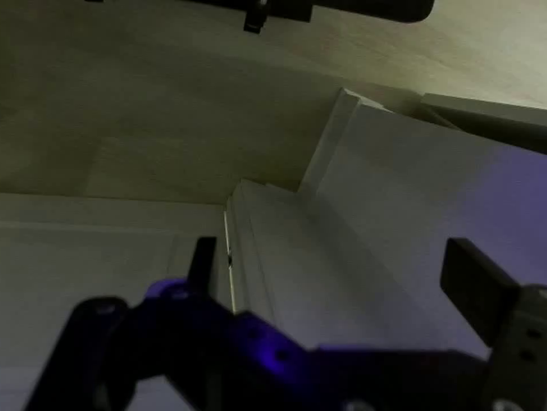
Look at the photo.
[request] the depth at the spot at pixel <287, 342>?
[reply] 9.0 cm
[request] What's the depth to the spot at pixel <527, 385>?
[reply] 7.7 cm
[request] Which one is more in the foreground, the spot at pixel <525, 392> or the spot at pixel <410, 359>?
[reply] The spot at pixel <525, 392>
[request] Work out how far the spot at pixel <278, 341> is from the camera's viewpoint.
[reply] 9.0 cm
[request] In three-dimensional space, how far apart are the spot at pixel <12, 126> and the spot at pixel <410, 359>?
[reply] 147.7 cm
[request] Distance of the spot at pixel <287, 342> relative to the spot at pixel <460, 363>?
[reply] 3.9 cm
